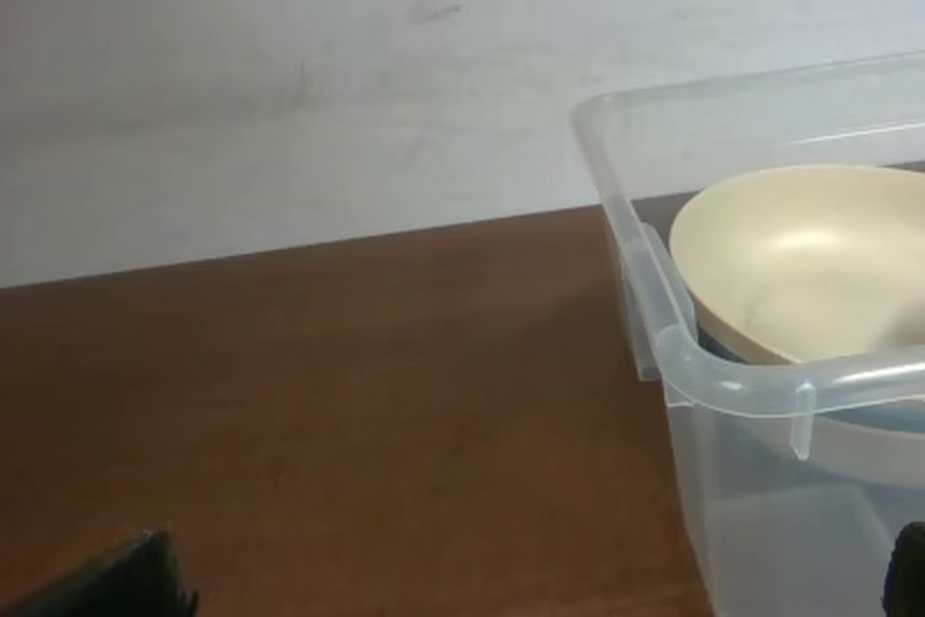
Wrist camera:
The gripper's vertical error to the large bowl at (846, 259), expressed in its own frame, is 8 cm down.
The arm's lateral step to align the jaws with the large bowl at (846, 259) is 17 cm right.
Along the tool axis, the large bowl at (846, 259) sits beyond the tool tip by 31 cm.
